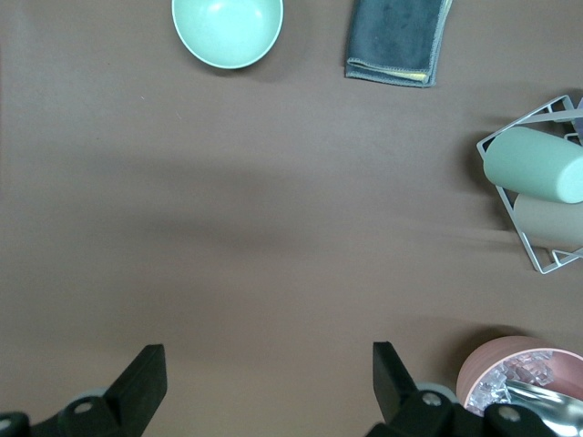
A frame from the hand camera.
Is the separation between the pink bowl seen at (x=492, y=364) and the tool tip below 0.6m? Answer yes or no.
=> yes
